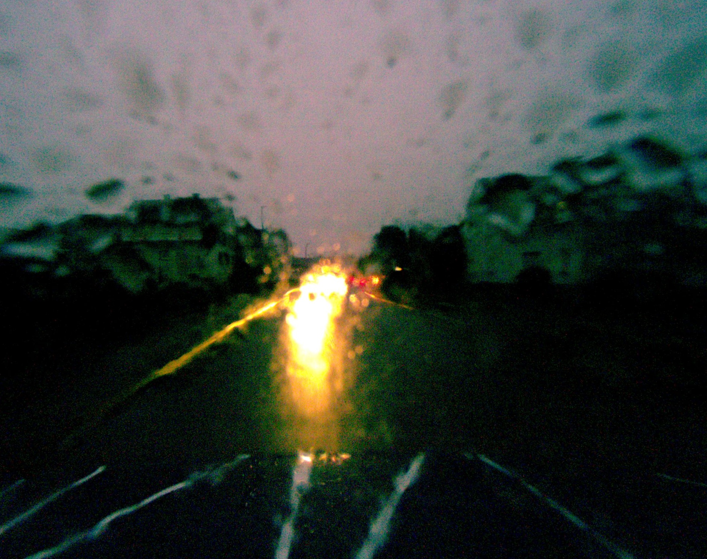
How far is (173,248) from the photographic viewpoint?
101ft

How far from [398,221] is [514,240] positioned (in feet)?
96.8

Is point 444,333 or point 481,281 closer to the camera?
point 444,333

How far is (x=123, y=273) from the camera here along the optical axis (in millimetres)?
26058

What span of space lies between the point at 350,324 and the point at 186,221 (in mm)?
25428

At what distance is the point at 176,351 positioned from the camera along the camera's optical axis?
7.03m

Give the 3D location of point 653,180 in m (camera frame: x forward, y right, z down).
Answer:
(19.68, 14.90, -4.98)

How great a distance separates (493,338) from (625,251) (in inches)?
551

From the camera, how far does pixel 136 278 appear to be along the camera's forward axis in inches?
1030

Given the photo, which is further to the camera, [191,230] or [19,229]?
[19,229]

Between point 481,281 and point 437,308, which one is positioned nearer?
point 437,308

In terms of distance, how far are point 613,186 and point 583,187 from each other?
1218 mm

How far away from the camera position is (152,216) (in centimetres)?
3178

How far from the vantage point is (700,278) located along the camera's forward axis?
2559 cm

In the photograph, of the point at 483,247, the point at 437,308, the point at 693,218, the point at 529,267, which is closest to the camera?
the point at 437,308

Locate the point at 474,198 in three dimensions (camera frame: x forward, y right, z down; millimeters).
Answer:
(30542, 9876, -6759)

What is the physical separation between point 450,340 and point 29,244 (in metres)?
52.3

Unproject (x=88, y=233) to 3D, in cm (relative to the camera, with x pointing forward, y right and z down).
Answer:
(3243, -2786, -482)

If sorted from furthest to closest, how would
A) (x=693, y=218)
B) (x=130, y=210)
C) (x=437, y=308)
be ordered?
(x=130, y=210)
(x=693, y=218)
(x=437, y=308)

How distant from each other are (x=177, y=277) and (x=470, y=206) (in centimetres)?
2737

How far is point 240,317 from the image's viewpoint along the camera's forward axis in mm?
13333

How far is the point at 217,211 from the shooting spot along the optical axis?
33992 millimetres

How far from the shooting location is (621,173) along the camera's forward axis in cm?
1904
